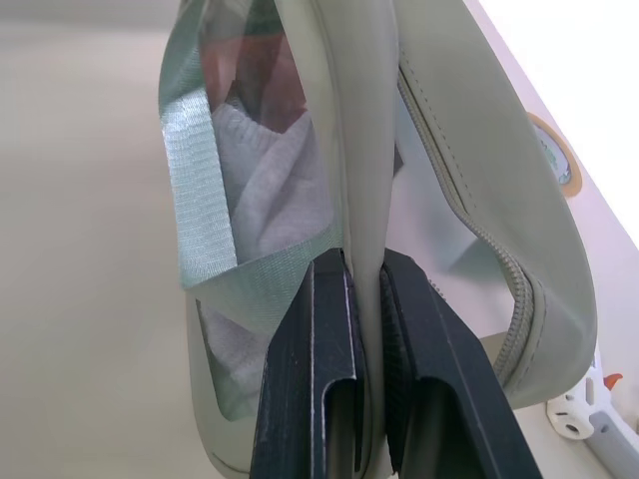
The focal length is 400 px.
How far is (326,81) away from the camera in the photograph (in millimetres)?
94

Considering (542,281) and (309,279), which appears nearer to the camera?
(309,279)

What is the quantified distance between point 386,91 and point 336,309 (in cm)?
5.6

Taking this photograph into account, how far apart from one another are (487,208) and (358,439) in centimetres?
7.3

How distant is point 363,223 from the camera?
0.263ft

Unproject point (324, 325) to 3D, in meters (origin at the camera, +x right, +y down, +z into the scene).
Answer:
(0.002, 0.014, 0.064)

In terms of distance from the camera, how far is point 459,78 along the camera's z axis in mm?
113

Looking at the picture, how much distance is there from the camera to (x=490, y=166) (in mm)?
109

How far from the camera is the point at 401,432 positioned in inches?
2.48

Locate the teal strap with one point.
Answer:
[195,171]

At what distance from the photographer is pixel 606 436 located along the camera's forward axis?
0.926ft

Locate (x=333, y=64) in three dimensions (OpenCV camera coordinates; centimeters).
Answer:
(0.5, -4.1, 9.2)

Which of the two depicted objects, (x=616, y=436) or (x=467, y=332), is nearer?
(x=467, y=332)

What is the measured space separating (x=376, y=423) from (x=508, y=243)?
6.1 cm

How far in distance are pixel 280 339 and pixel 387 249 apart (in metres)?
0.03

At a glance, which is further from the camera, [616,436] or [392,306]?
[616,436]

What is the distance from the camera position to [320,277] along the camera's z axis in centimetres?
7.3

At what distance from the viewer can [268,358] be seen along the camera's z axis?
63 millimetres
